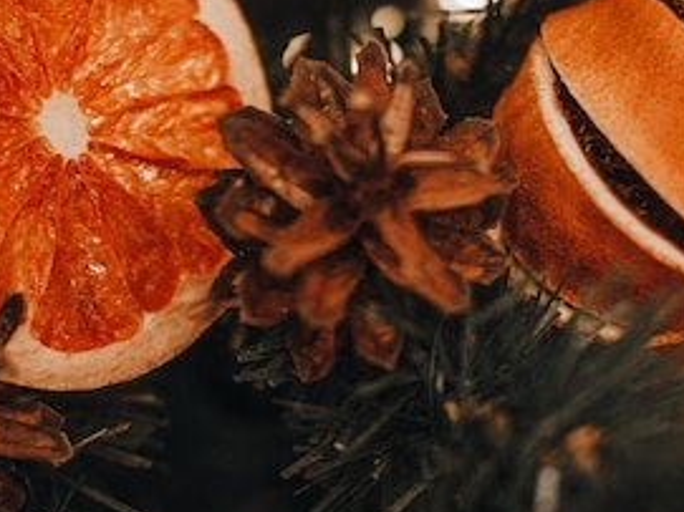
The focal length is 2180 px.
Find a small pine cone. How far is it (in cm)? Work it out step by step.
Pixel: (354, 208)
Edge pixels: (261, 326), (437, 97)
Size in pixels = sqrt((437 - 261)^2 + (326 - 97)^2) = 289 px
Physical size ≈ 3.9 cm
Distance = focal length * physical size / size in pixels = 2180 * 3.9 / 289 = 29.4 cm
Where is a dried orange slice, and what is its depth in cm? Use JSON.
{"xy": [49, 117], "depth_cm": 31.2}
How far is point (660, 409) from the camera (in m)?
0.276
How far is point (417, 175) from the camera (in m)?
0.291
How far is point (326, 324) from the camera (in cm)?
28.5
